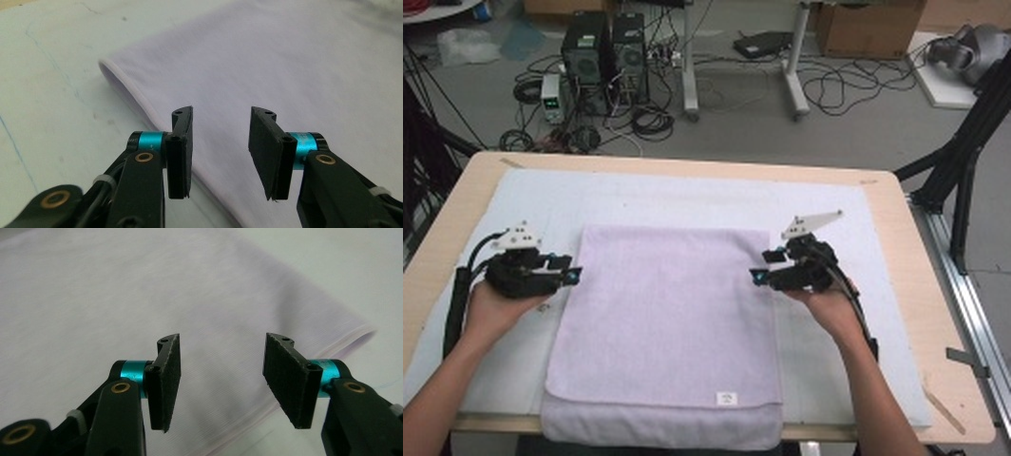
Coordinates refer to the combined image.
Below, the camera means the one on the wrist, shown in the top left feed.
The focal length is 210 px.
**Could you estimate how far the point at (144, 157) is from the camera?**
Looks like 0.071 meters.

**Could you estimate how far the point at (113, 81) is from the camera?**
Looks like 0.185 meters.

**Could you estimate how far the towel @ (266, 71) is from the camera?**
Looks like 0.206 meters.

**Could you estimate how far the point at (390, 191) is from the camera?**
Looks like 0.147 meters.

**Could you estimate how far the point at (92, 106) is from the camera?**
Looks like 0.169 meters.

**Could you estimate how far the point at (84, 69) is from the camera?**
Looks like 0.192 meters.

